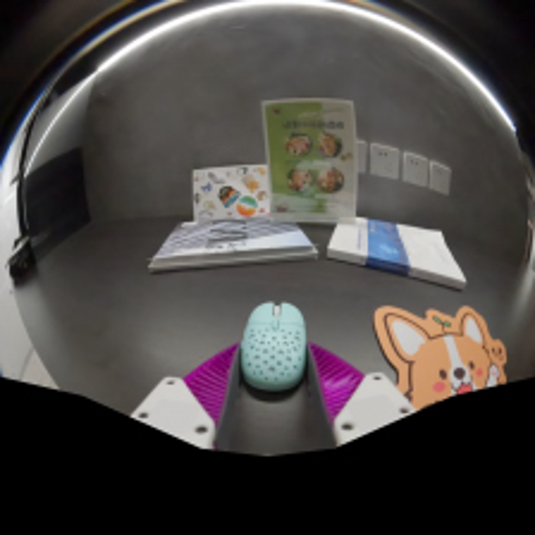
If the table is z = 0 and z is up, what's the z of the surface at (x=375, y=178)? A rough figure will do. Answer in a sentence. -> It's 14 centimeters up.
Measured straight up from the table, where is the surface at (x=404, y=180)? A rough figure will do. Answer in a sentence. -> It's 15 centimeters up.
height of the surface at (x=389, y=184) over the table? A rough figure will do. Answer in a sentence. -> Its height is 13 centimeters.
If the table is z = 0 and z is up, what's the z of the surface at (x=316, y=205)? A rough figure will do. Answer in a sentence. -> Its height is 6 centimeters.
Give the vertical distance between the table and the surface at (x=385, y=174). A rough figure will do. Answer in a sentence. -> It's 15 centimeters up.
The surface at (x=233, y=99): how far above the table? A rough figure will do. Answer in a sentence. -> It's 36 centimeters up.
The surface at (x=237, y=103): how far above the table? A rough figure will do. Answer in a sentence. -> Its height is 34 centimeters.
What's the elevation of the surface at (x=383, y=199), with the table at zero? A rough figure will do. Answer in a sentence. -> Its height is 8 centimeters.
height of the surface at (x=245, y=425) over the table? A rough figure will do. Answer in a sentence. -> It's 0 centimeters up.
